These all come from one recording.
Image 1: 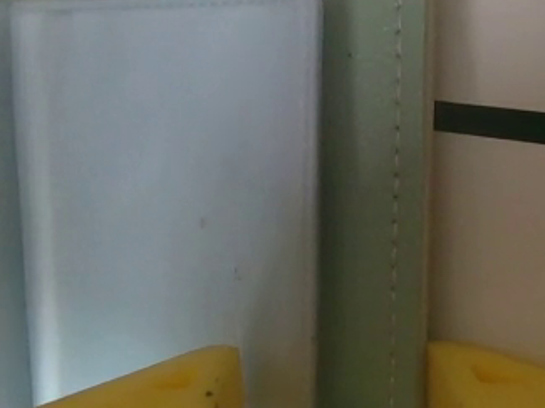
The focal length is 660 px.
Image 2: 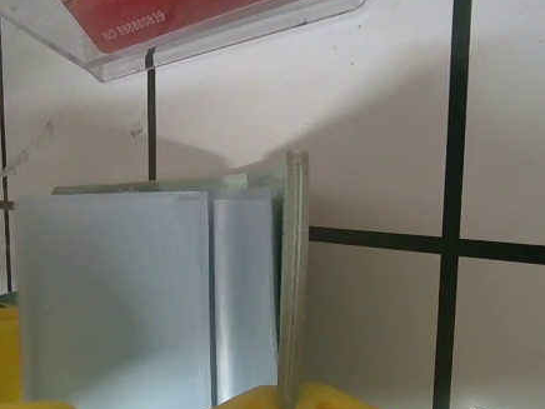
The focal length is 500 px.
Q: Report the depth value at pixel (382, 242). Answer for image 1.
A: Approximately 8.6 cm.
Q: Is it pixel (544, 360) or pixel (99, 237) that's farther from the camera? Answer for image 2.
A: pixel (99, 237)
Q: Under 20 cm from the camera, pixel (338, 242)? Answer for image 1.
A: yes
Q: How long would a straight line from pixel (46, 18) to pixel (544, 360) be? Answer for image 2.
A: About 16.1 cm apart.
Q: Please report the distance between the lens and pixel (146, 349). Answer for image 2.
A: It's 14.0 cm away.
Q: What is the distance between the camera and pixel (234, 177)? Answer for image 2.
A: It's about 14.6 cm away.
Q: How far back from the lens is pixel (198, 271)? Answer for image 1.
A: It's roughly 10.1 cm from the lens.
